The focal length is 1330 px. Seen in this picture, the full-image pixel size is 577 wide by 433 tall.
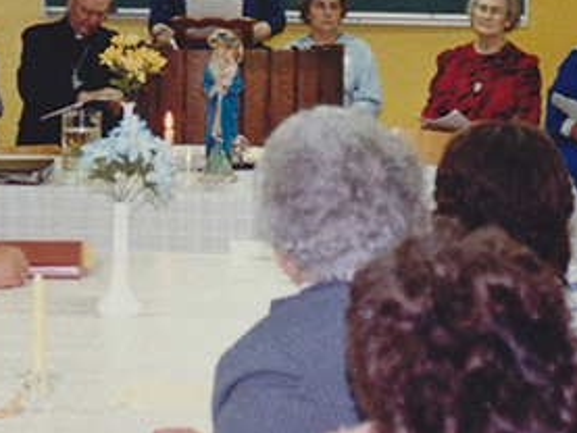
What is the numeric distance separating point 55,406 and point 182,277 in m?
1.06

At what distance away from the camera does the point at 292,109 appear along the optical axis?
4.81 metres

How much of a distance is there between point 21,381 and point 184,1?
348 cm

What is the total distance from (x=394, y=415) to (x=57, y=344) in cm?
153

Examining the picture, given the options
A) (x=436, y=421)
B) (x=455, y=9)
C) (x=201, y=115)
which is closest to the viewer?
(x=436, y=421)

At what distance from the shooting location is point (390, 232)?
183 centimetres

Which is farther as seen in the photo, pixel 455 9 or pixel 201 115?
pixel 455 9

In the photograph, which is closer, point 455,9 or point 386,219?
point 386,219

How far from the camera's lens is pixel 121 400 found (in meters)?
2.35

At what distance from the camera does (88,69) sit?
6.02 meters

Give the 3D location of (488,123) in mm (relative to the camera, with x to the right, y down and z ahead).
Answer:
(372, -175, 2506)

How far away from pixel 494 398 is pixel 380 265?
7.3 inches

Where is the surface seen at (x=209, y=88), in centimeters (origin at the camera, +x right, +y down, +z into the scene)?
(-27, -43, 444)

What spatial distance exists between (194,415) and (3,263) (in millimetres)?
1095

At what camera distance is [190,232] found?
4.07 m

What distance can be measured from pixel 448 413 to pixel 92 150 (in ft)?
7.26

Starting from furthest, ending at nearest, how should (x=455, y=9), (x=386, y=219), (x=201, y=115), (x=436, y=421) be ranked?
(x=455, y=9)
(x=201, y=115)
(x=386, y=219)
(x=436, y=421)

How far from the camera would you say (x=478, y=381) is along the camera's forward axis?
1276 mm

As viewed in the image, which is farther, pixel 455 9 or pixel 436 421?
pixel 455 9

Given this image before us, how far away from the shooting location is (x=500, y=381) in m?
1.28

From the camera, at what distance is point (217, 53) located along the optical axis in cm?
440

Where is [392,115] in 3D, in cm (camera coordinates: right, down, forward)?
(58, -57, 748)

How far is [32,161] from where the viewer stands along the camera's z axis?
4.41 meters
